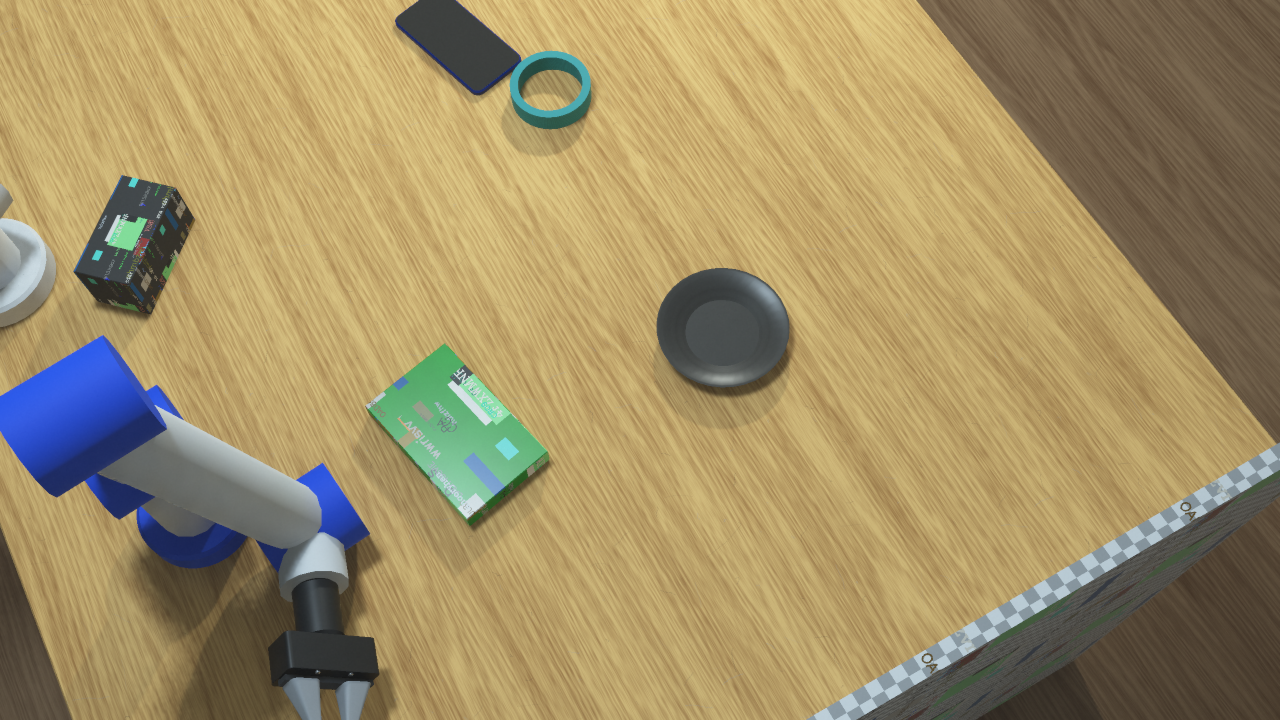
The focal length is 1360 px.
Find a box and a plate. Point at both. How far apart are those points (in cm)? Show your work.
Box: at (135, 244), depth ≈ 145.8 cm
Plate: at (722, 327), depth ≈ 148.0 cm
Offset in the image plane ≈ 63.7 cm
Depth offset = 148.0 - 145.8 = 2.2 cm
Straight-line distance = sqrt(offset in the image plane^2 + depth offset^2) = sqrt(63.7^2 + 2.2^2) = 63.7 cm
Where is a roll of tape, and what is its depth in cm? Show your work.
Pixel: (545, 64)
Edge pixels: (510, 90), (590, 90)
Size in the image = 590 - 510 = 80 px
Real size ≈ 9.5 cm
Distance from the camera = focal length * real size / size in the image = 1360 * 9.5 / 80 = 161.5 cm
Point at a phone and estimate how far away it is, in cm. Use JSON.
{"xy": [459, 43], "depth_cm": 164.1}
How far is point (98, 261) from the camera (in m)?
1.450
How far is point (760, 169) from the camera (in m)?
1.569
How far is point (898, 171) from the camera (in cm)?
156.5
